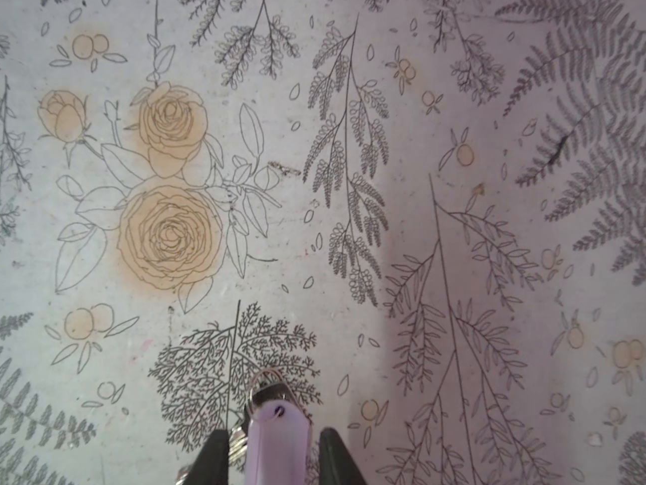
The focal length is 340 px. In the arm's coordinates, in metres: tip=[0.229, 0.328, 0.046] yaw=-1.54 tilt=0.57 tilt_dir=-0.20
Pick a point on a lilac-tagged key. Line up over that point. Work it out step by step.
Lilac-tagged key: at (274, 471)
Where the gripper would land: (258, 417)
Offset right in the picture ≈ 0.005 m
Offset up in the picture ≈ -0.017 m
Picture right, in the arm's axes = (cos(yaw), sin(yaw)) = (cos(-1.54), sin(-1.54)) = (0.031, -1.000)
Picture up, in the arm's axes = (-sin(yaw), cos(yaw)) = (1.000, 0.031)
Move = offset right × picture right + offset up × picture up = 0.005 × (0.031, -1.000) + (-0.017) × (1.000, 0.031) = (-0.017, -0.006) m
New position = tip + move = (0.229, 0.328) + (-0.017, -0.006) = (0.212, 0.322) m
Length of the move = √((-0.017)² + (-0.006)²) = 0.018 m
Lined up already (within 0.02 m)? 0.018 < 0.02, so yes
